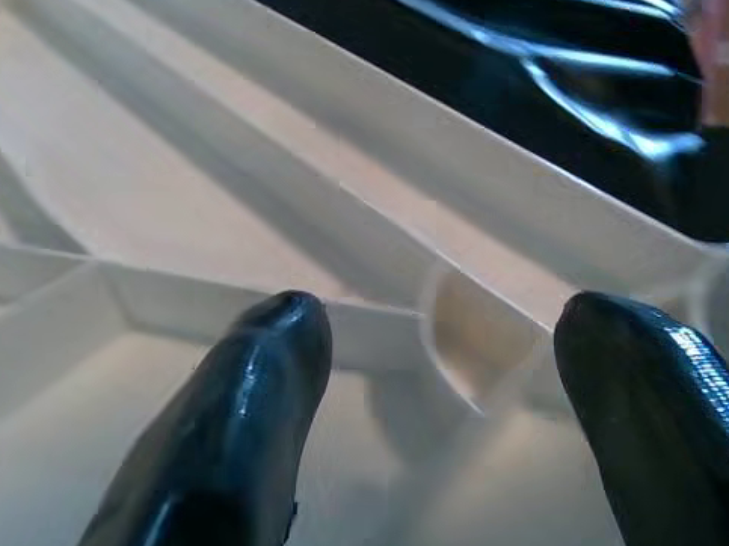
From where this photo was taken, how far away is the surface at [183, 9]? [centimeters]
22.8 centimeters
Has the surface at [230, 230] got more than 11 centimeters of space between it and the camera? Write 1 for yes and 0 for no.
1
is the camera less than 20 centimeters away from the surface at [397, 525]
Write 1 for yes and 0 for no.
1
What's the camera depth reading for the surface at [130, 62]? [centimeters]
20.5 centimeters
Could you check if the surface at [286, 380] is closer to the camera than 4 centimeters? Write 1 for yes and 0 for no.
0
